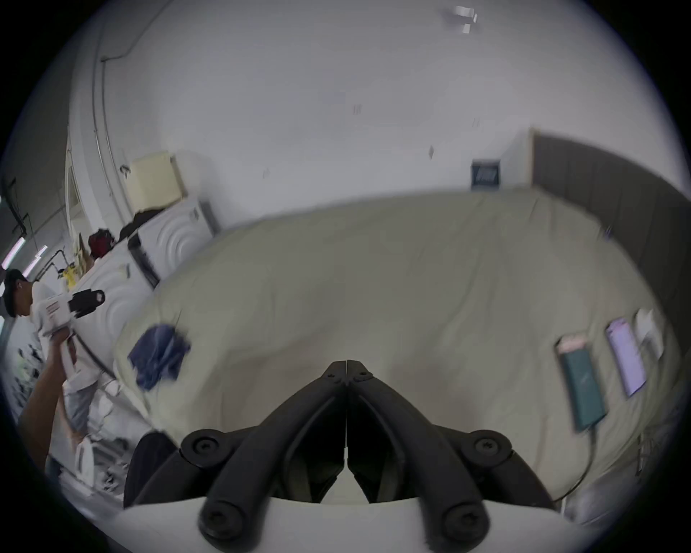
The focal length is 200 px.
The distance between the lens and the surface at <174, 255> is 1026 millimeters.
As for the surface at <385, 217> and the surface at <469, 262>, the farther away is the surface at <385, 217>.
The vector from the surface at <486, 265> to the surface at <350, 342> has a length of 346 millimeters.
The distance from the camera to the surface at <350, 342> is 346 millimeters.
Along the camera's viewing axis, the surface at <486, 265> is 393 millimeters out.
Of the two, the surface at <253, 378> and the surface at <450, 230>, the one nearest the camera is the surface at <253, 378>.
